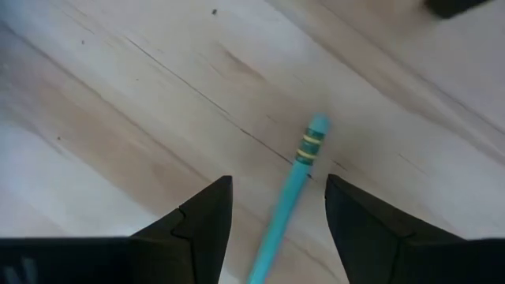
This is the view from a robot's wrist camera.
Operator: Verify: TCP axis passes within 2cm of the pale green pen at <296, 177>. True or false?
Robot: True.
